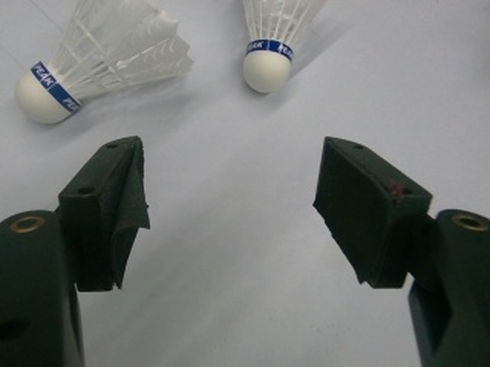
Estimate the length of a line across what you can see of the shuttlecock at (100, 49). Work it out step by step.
Real span: about 7.6 cm
Endpoints: (20, 79), (176, 21)
Span in pixels = sqrt((176 - 20)^2 + (79 - 21)^2) = 166 px
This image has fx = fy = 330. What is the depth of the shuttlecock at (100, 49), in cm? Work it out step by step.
Depth = focal length * real span / span in pixels = 330 * 7.6 / 166 = 15.1 cm
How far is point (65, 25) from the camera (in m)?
0.188
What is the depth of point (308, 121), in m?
0.193
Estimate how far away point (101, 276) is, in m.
0.081
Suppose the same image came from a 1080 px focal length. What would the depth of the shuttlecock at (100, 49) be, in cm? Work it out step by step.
Depth = focal length * real span / span in pixels = 1080 * 7.6 / 166 = 49.4 cm
